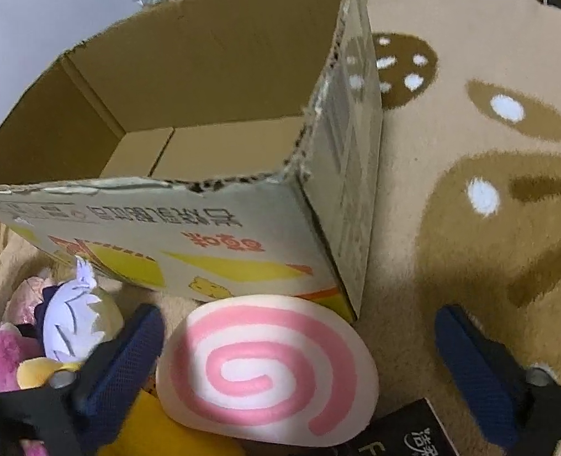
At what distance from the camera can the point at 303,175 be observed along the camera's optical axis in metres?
0.068

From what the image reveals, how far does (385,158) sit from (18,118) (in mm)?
267

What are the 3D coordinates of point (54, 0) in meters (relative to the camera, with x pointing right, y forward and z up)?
(-0.778, 0.759, 0.739)

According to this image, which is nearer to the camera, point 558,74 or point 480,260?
point 480,260

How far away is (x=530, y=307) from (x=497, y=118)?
0.128 metres

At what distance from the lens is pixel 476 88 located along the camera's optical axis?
0.203m

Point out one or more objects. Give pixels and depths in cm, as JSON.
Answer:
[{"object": "pink spiral", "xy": [269, 375], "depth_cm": 10.4}]

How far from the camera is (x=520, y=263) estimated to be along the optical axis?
0.450 ft

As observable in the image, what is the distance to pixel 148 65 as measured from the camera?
21.8cm

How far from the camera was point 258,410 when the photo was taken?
100 mm

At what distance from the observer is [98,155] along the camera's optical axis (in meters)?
0.275

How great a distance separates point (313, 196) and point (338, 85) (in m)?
0.036

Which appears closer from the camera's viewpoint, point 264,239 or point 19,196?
point 264,239

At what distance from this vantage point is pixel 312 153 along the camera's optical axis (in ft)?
0.231

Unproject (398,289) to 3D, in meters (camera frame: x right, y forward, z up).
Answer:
(0.056, 0.155, -0.030)

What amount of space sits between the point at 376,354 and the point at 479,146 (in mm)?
136

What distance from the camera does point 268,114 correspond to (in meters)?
0.239

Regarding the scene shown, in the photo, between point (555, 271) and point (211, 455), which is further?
point (555, 271)
